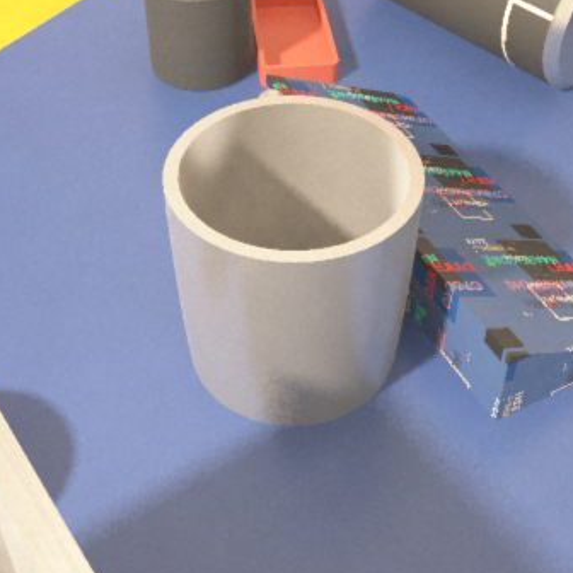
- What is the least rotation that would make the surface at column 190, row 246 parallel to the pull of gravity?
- Approx. 1°.
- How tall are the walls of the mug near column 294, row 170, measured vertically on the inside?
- Approx. 6 centimetres.
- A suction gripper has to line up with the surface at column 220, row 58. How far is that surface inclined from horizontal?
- Approx. 90°.
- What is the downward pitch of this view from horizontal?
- Approx. 46°.
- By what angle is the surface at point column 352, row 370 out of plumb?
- Approx. 3°.
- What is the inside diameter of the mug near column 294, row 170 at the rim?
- Approx. 6 centimetres.
